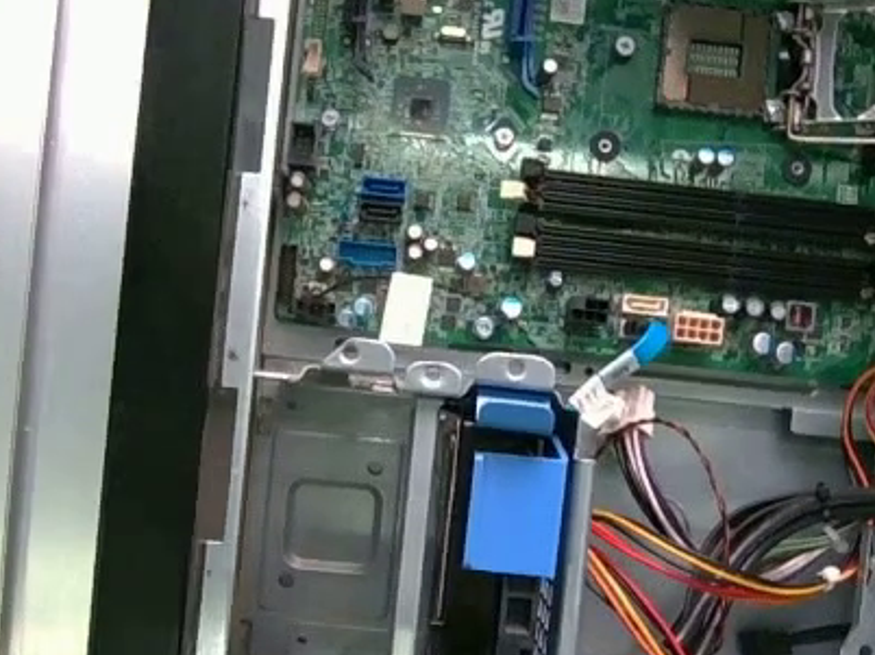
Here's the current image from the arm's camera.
Can you measure the processor chip seen at column 715, row 68 to the green circuit board seen at column 418, row 103?
Options: 19.8 cm | 11.5 cm
11.5 cm
Determine the physical width of the processor chip seen at column 715, row 68.
Options: 1.9 cm | 4.0 cm | 0.9 cm
4.0 cm
What's the depth to the green circuit board?
Options: 58.9 cm | 18.0 cm | 106.6 cm | 32.6 cm
32.6 cm
